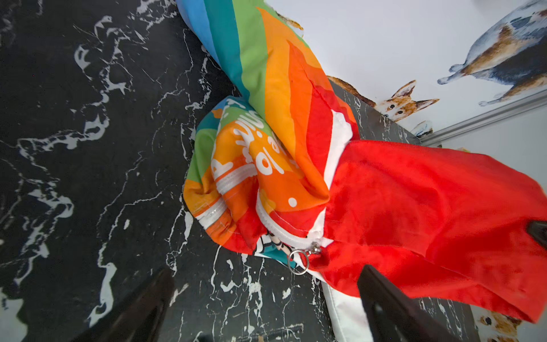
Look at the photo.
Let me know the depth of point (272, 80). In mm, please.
Maybe 198 millimetres.
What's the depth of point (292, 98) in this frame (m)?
About 0.198 metres from the camera.
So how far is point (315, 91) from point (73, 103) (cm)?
About 24.2 centimetres.
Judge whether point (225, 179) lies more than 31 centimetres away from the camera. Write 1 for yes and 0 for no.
0
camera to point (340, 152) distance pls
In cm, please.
22.7 centimetres.
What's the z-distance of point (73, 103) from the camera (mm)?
Its depth is about 181 millimetres.
